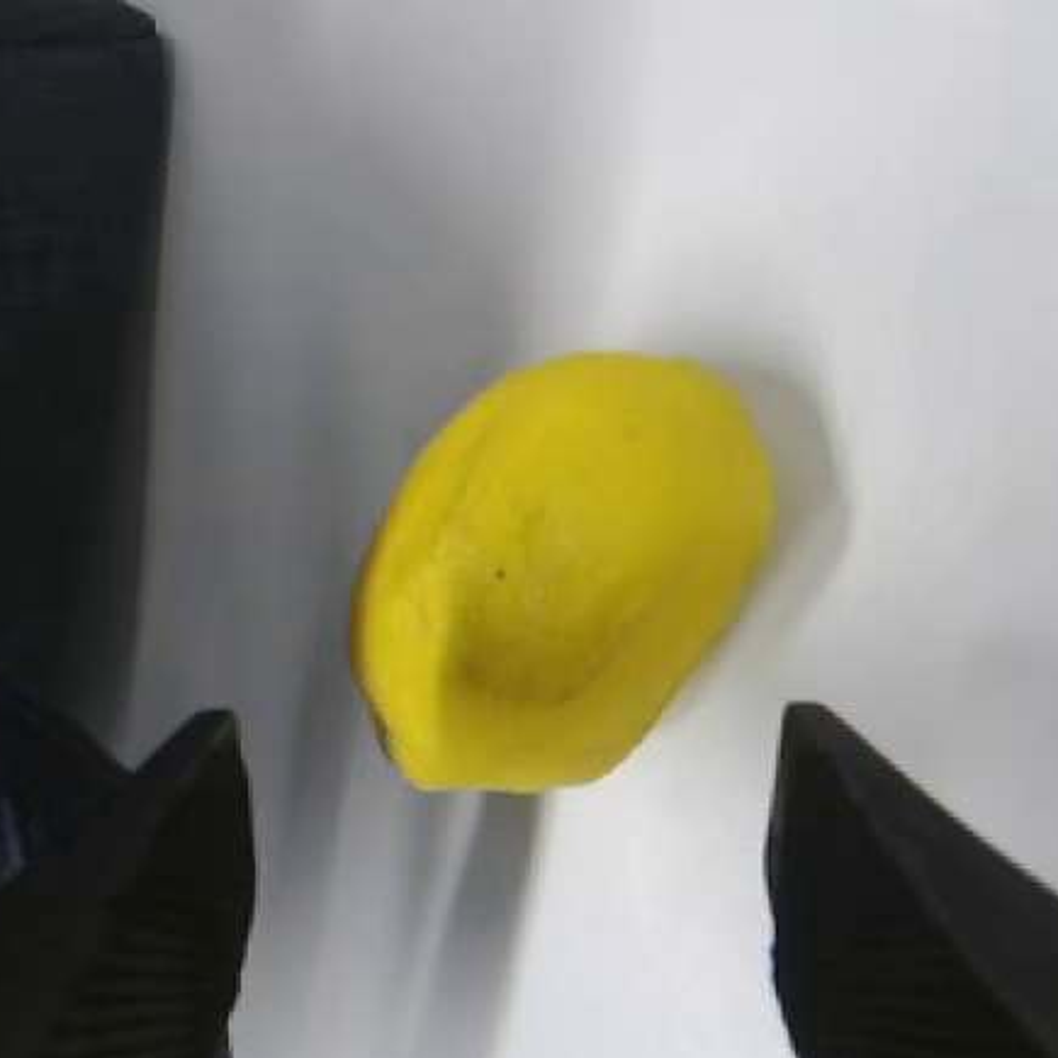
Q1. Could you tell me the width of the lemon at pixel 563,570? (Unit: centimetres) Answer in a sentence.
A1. The physical width of the lemon at pixel 563,570 comes out to 6.5 cm.

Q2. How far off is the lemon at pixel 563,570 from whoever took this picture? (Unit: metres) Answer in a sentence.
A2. The range from the camera to the lemon at pixel 563,570 is 0.141 m.

